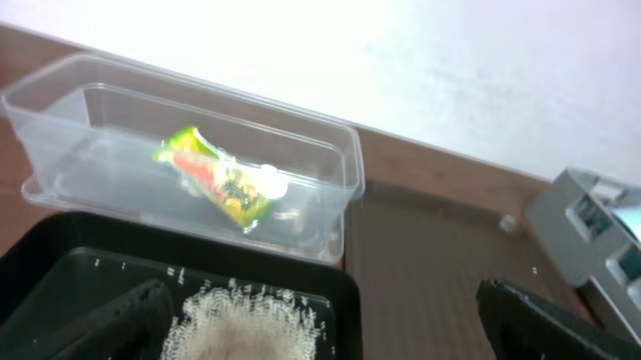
### Tell me if the black tray near (85, 255) is further right than the fingers. Return a boolean.
false

### Where along the depth axis is the black tray near (85, 255), counting from the camera in m? Digits only.
0.282

